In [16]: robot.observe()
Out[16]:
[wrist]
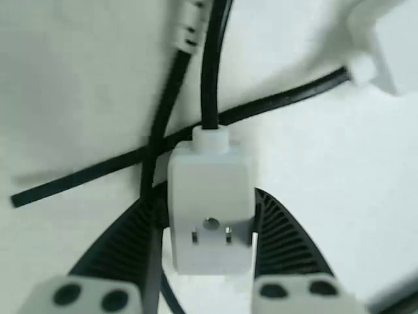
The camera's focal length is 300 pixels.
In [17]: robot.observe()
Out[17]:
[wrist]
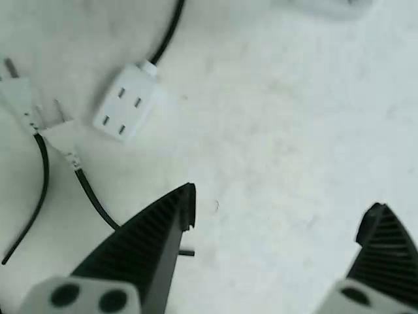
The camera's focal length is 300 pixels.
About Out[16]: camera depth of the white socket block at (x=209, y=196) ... 10 cm
